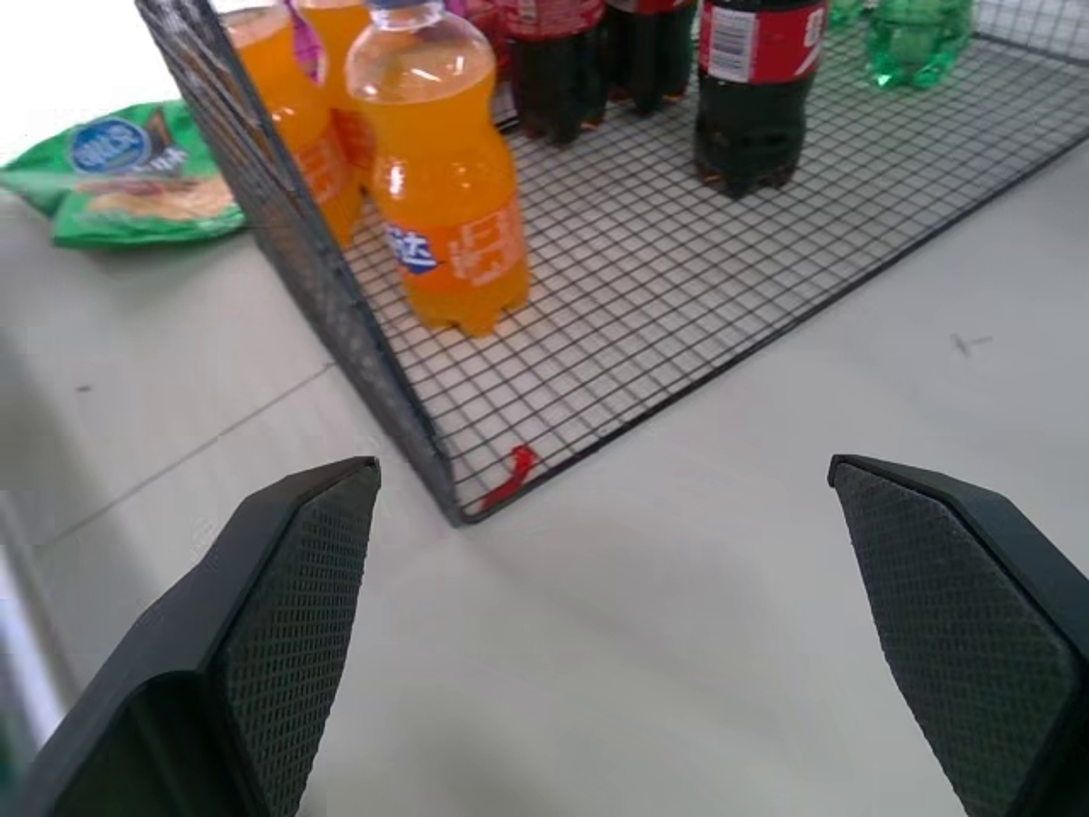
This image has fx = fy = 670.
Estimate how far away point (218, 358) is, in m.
0.343
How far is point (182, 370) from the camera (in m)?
0.340
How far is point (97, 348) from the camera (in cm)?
36.1
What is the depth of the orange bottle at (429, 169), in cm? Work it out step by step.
Real span ≈ 5.8 cm
Edges: (372, 181), (511, 154)
Span in pixels = √((511 - 372)² + (181 - 154)²) = 142 px
Distance = focal length × real span / span in pixels = 670 × 5.8 / 142 = 27.4 cm
